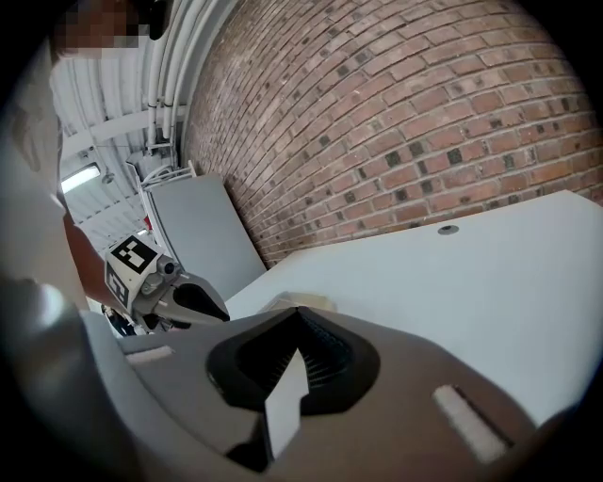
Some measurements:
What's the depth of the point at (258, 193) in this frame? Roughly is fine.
Approx. 33 inches.

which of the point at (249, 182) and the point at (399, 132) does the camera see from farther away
The point at (249, 182).

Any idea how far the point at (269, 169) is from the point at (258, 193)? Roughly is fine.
Approx. 8 inches.

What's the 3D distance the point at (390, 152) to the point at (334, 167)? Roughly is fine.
Approx. 8 inches.

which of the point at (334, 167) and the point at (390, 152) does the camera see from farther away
The point at (334, 167).

